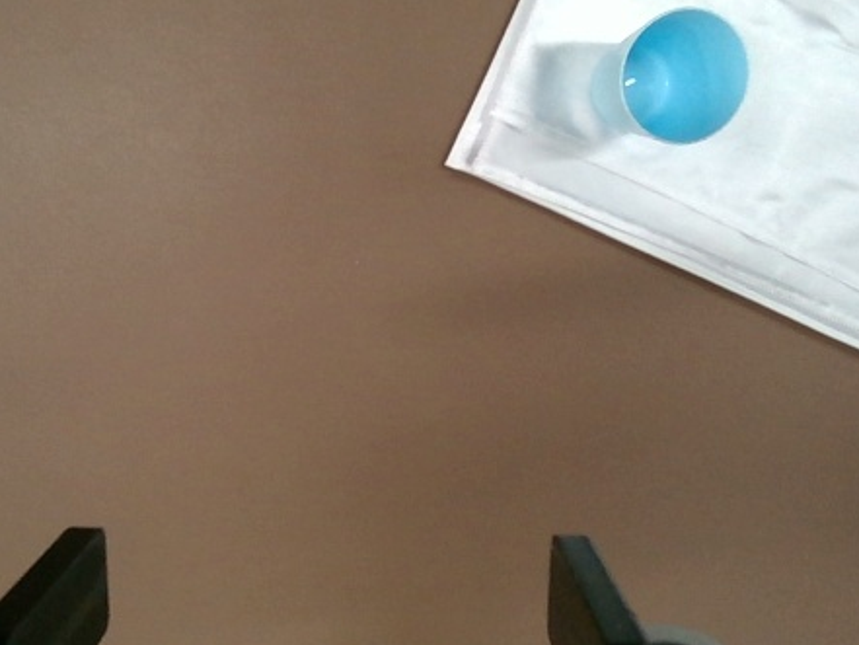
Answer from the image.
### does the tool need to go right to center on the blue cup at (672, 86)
yep

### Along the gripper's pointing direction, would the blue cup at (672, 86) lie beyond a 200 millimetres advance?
yep

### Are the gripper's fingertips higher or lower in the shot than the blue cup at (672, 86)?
lower

